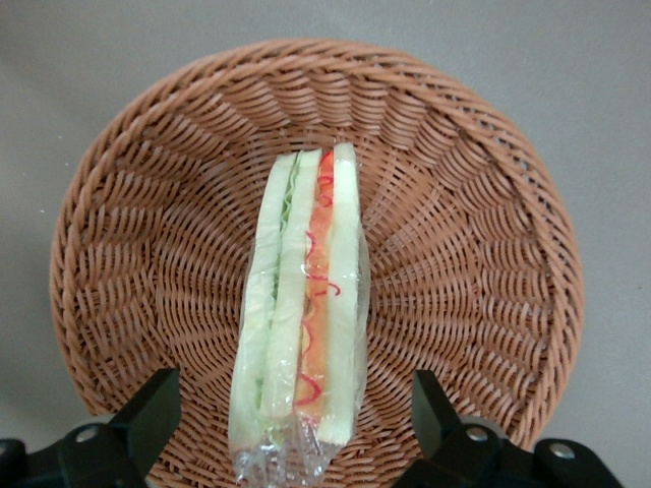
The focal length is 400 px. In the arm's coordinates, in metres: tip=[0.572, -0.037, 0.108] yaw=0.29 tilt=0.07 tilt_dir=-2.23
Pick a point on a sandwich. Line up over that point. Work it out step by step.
Sandwich: at (302, 316)
Going straight down, the gripper lands at: (299, 375)
Offset right in the image ≈ 0.002 m
Offset up in the image ≈ 0.023 m
Image right, in the arm's axes = (cos(yaw), sin(yaw)) = (cos(0.29), sin(0.29)) = (0.958, 0.286)
Image up, in the arm's axes = (-sin(yaw), cos(yaw)) = (-0.286, 0.958)
Move = offset right × image right + offset up × image up = 0.002 × (0.958, 0.286) + 0.023 × (-0.286, 0.958) = (-0.005, 0.023) m
Target = tip + move = (0.572, -0.037) + (-0.005, 0.023) = (0.567, -0.014) m
Length of the move = √((-0.005)² + 0.023²) = 0.024 m
Lined up before moving (within 0.02 m)? 0.024 ≥ 0.02, so no
